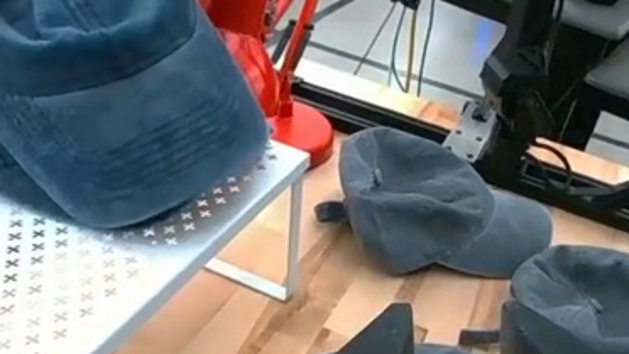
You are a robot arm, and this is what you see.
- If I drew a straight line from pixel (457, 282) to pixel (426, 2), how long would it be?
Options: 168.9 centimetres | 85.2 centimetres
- 85.2 centimetres
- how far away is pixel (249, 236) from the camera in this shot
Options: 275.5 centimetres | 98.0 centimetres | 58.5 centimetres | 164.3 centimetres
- 58.5 centimetres
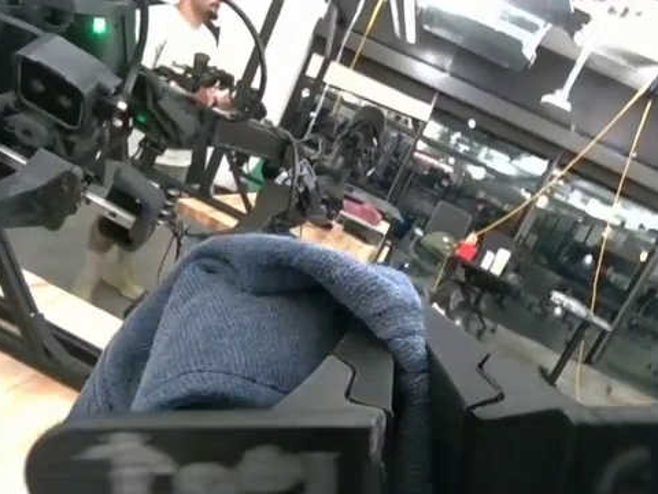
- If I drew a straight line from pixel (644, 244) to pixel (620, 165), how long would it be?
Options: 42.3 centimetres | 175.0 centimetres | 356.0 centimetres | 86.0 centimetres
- 86.0 centimetres
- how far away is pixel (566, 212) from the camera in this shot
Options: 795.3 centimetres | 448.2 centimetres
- 448.2 centimetres
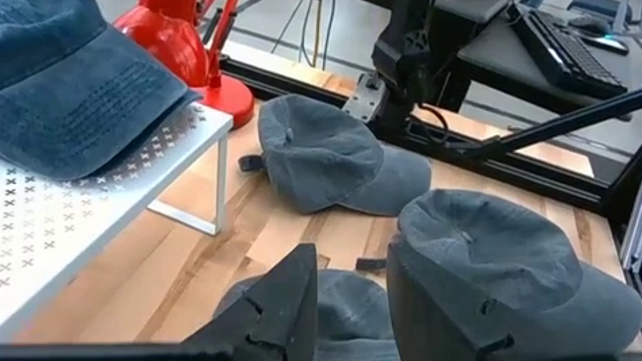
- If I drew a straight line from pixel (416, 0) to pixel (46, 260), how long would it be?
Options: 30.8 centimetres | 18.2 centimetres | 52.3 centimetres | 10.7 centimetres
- 52.3 centimetres
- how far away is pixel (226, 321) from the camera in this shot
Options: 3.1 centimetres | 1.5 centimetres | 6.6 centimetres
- 6.6 centimetres
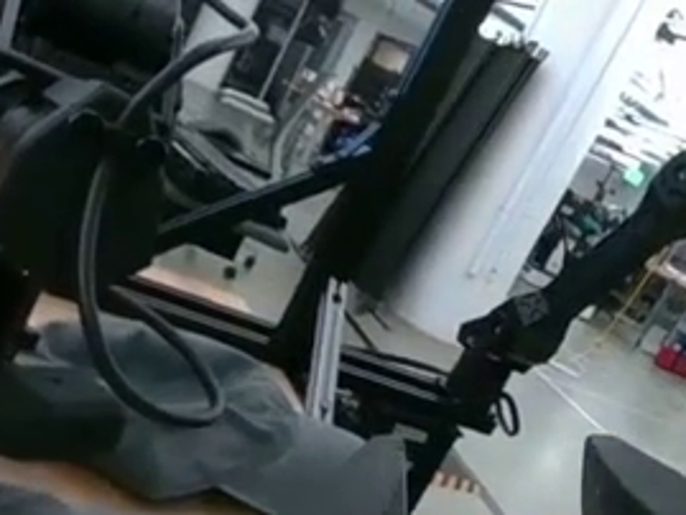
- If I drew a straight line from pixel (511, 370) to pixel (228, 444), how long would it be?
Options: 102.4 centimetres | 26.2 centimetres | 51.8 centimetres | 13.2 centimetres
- 51.8 centimetres
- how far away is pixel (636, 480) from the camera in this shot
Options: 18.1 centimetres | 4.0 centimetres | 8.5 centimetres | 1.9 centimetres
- 8.5 centimetres
